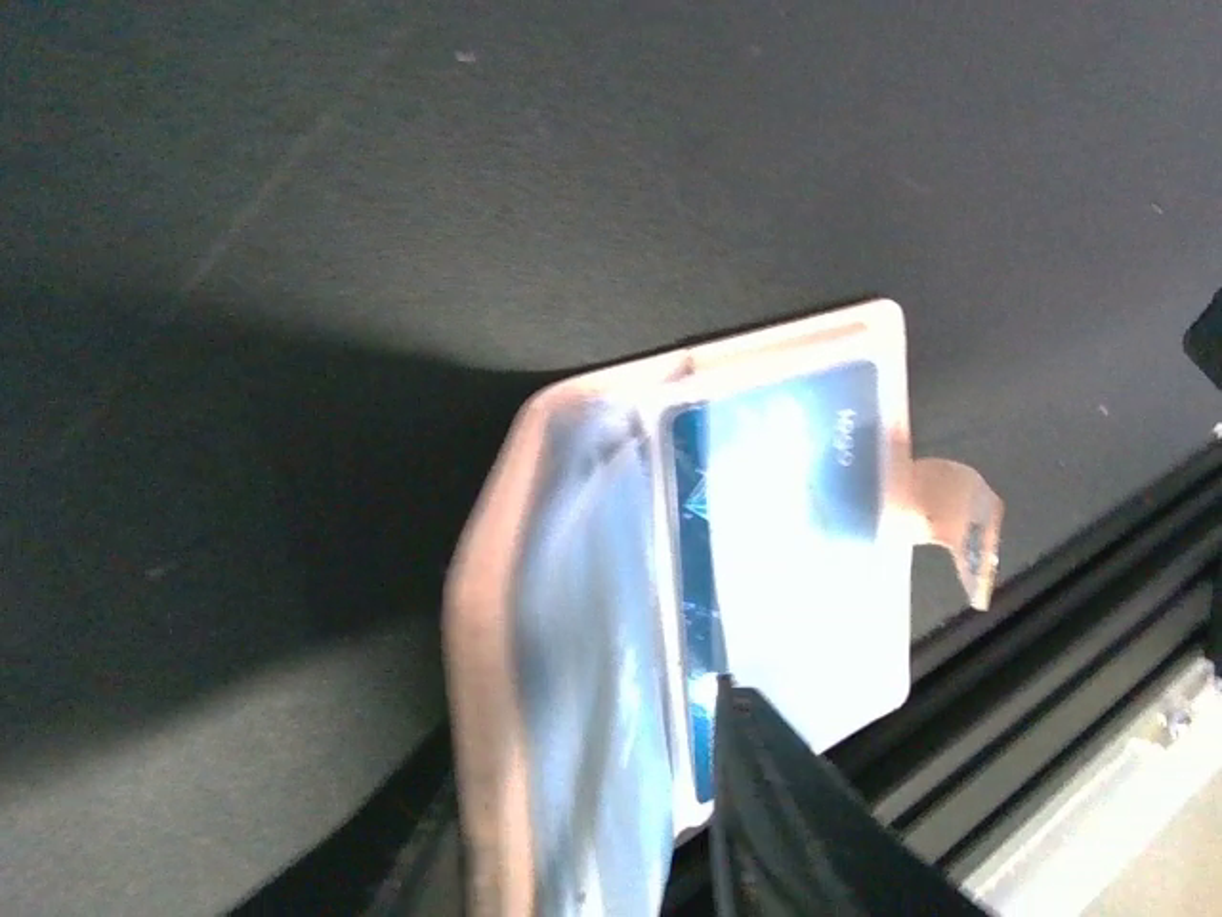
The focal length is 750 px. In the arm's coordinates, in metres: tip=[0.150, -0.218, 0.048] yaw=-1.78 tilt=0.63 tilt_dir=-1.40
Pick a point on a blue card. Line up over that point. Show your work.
Blue card: at (692, 501)
Spot straight below the gripper: (606, 712)
Error right in the image ≈ 0.037 m
Error up in the image ≈ 0.016 m
Image right, in the arm's axes = (cos(yaw), sin(yaw)) = (cos(-1.78), sin(-1.78)) = (-0.208, -0.978)
Image up, in the arm's axes = (-sin(yaw), cos(yaw)) = (0.978, -0.208)
Move = error right * image right + error up * image up = 0.037 * (-0.208, -0.978) + 0.016 * (0.978, -0.208) = (0.008, -0.040) m
Goal = tip + move = (0.150, -0.218) + (0.008, -0.040) = (0.158, -0.258) m
Distance to move = sqrt(0.008^2 + (-0.040)^2) = 0.041 m
Already lined up (within 0.02 m)? 0.041 >= 0.02, so no
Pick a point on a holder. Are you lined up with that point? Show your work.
Holder: at (575, 633)
Spot straight below the gripper: (606, 712)
Error right in the image ≈ -0.003 m
Error up in the image ≈ 0.012 m
Image right, in the arm's axes = (cos(yaw), sin(yaw)) = (cos(-1.78), sin(-1.78)) = (-0.208, -0.978)
Image up, in the arm's axes = (-sin(yaw), cos(yaw)) = (0.978, -0.208)
Move = error right * image right + error up * image up = -0.003 * (-0.208, -0.978) + 0.012 * (0.978, -0.208) = (0.012, 0.000) m
Goal = tip + move = (0.150, -0.218) + (0.012, 0.000) = (0.162, -0.218) m
Distance to move = sqrt(0.012^2 + 0.000^2) = 0.012 m
Lined up (within 0.02 m)? 0.012 < 0.02, so yes
